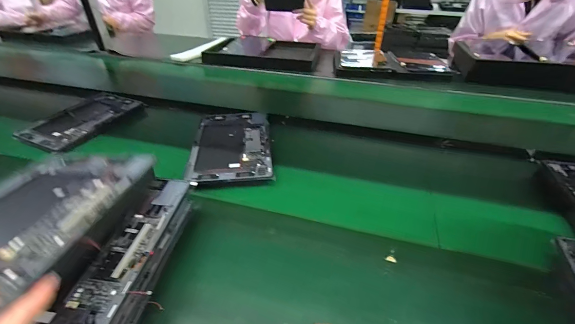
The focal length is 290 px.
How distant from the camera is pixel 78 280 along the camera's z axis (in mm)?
319

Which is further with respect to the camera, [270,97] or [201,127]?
[270,97]

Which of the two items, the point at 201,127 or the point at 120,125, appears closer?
the point at 201,127

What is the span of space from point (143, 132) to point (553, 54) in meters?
1.461

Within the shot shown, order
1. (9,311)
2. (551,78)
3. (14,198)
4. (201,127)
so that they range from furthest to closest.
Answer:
(551,78) > (201,127) > (14,198) > (9,311)

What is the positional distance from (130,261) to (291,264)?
212mm

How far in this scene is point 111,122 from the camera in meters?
0.769

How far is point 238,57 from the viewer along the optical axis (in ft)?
3.588

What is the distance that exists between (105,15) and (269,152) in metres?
1.611

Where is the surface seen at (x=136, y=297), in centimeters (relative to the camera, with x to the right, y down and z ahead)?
(-17.0, 15.3, 32.2)

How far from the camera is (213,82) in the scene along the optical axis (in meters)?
1.202

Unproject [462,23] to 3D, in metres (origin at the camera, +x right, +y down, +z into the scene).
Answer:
(0.756, -0.596, 1.238)

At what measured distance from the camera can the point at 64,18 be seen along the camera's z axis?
189.6cm

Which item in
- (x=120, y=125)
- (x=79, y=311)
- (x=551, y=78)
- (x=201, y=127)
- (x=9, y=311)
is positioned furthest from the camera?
(x=551, y=78)

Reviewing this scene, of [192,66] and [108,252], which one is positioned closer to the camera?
[108,252]

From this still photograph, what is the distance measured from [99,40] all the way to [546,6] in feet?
5.676

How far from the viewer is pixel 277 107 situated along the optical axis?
1267 mm

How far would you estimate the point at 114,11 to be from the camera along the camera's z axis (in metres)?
1.689

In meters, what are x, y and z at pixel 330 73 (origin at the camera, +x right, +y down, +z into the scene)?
(0.173, -0.355, 1.152)

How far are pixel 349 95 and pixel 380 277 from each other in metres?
0.840

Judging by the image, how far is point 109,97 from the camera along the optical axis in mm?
830

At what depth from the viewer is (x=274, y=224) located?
1.532 ft

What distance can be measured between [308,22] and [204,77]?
1.553ft
